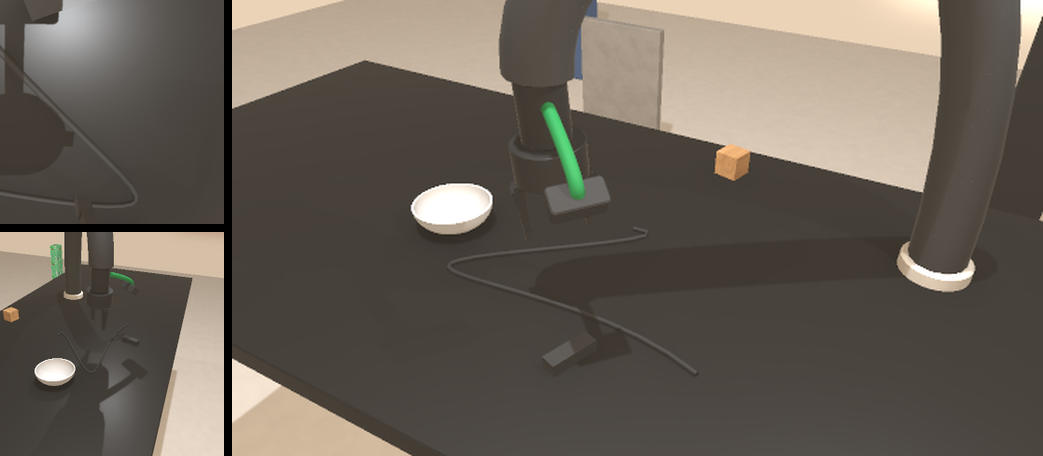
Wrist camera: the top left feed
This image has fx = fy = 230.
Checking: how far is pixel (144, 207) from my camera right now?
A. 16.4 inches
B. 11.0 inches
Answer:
B
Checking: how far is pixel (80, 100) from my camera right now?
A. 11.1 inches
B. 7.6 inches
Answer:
B
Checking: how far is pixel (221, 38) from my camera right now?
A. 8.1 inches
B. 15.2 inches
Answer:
A
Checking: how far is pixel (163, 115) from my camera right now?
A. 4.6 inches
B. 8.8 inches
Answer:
B
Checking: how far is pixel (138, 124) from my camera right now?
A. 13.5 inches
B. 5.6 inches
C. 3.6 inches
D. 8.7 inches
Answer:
D
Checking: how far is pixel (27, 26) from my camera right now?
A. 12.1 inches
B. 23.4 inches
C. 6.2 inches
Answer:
C
